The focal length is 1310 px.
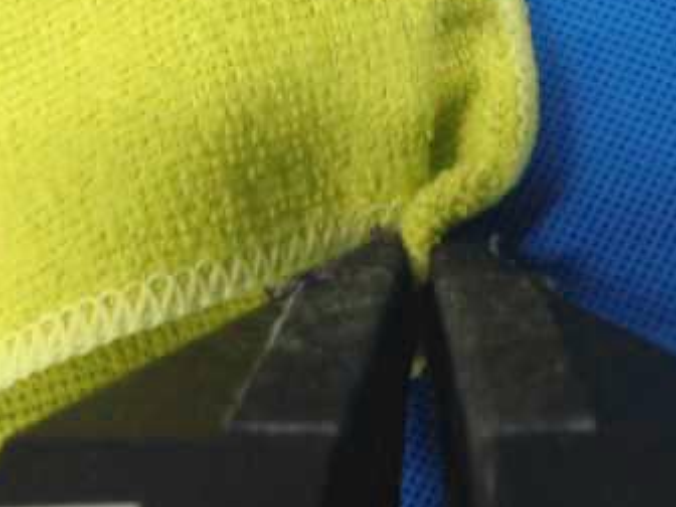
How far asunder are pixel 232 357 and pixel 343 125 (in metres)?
0.051

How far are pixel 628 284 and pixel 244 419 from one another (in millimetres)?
92

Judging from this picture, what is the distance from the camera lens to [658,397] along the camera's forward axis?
9.5cm

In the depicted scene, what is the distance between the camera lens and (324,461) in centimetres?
8.4

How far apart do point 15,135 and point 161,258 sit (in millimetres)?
24

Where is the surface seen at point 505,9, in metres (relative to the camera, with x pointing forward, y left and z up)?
(0.155, -0.020, 0.029)

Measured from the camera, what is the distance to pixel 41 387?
149 mm

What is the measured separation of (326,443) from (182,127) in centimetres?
6.8

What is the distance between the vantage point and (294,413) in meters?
0.093

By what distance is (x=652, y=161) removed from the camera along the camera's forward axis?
0.565ft

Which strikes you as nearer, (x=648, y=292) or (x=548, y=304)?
(x=548, y=304)

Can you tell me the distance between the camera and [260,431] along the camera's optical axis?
8.9 centimetres

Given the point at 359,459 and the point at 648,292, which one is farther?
the point at 648,292

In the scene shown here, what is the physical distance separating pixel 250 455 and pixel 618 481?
0.077 ft

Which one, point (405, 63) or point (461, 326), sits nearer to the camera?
point (461, 326)

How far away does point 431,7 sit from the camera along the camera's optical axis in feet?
0.497

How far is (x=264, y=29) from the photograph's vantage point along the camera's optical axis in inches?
5.87

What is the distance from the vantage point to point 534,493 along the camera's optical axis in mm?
82

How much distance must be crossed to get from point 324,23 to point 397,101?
12mm

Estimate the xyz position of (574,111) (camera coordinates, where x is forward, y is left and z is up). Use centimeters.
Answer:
(17.4, -3.2, 1.9)

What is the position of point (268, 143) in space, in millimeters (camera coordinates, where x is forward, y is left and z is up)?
(148, 8, 12)
